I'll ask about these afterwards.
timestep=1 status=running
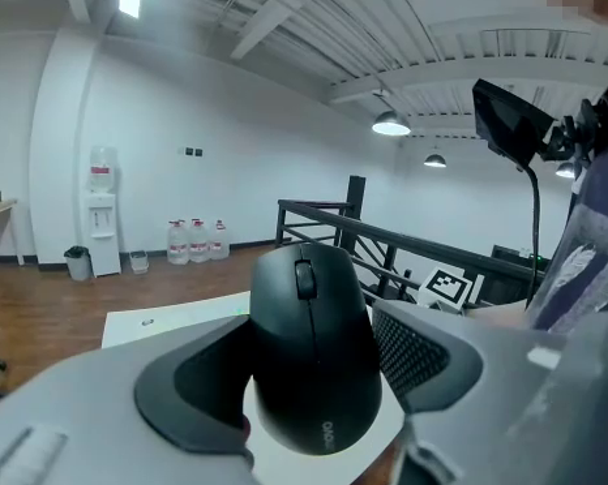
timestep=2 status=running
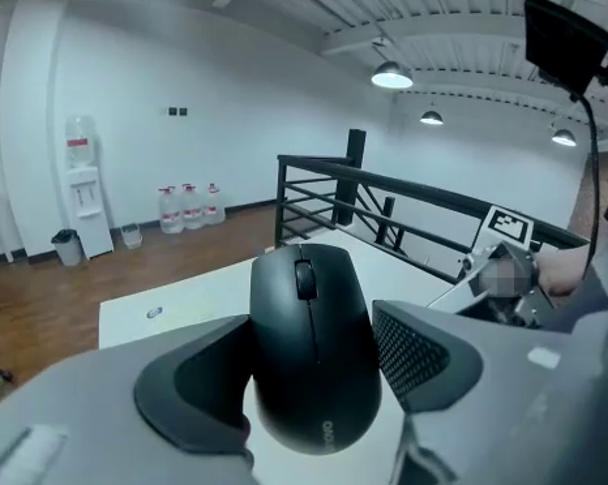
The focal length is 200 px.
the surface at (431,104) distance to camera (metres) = 3.92
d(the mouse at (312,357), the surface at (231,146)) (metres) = 2.77
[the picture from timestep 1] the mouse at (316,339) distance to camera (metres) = 0.09
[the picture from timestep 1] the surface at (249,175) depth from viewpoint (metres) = 2.71
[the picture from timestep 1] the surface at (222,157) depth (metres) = 2.39
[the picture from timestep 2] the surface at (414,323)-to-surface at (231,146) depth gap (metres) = 2.25
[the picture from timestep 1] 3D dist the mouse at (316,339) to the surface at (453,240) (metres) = 5.67
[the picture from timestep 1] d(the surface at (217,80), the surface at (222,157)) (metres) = 1.06
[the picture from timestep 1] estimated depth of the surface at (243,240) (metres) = 2.97
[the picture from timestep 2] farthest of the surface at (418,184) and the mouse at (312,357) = surface at (418,184)
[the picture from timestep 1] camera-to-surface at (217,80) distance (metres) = 1.93
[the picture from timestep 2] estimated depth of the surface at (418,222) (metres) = 4.28
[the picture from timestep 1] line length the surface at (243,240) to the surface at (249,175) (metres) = 0.99
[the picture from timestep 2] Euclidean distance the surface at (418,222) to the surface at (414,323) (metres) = 4.99
